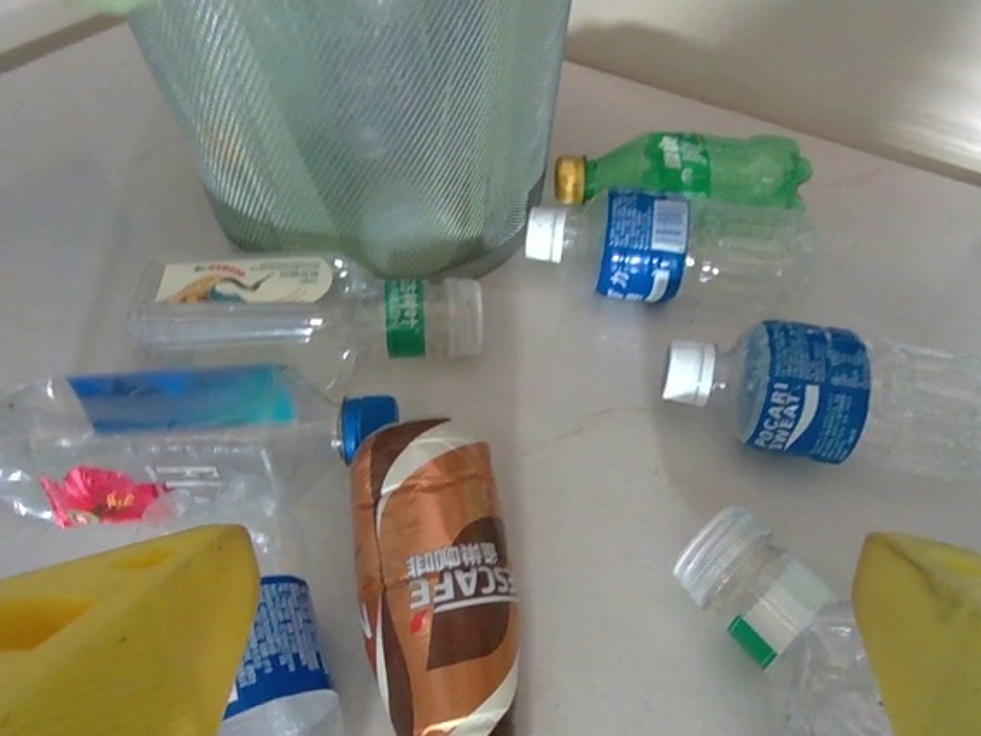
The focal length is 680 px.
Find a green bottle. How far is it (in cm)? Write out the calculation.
Location: (762, 170)
Endpoints: (556, 166), (810, 172)
Apparent size = √((810 − 556)² + (172 − 166)²) = 254 px
True size ≈ 15.9 cm
Distance = focal length × true size / apparent size = 680 × 15.9 / 254 = 42.6 cm
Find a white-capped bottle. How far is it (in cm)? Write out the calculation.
Location: (826, 394)
Endpoints: (838, 462), (857, 336)
Apparent size = √((857 − 838)² + (462 − 336)²) = 127 px
True size ≈ 5.9 cm
Distance = focal length × true size / apparent size = 680 × 5.9 / 127 = 31.6 cm
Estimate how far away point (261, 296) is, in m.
0.31
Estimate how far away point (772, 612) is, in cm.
24.6
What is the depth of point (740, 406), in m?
0.32
